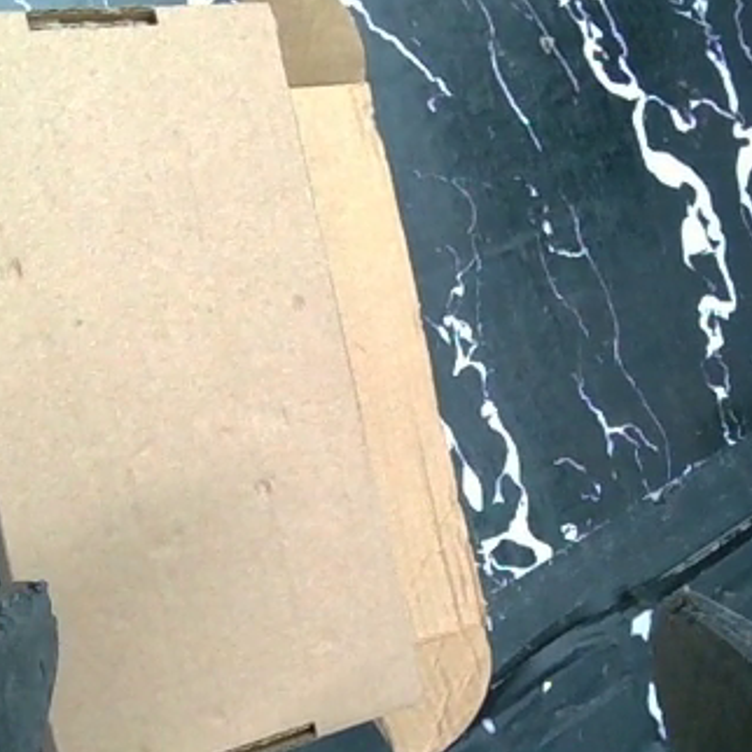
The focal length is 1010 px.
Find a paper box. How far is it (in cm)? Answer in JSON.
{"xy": [169, 388], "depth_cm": 23.6}
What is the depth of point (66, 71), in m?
0.227
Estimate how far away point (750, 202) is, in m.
0.398
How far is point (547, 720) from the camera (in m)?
0.351
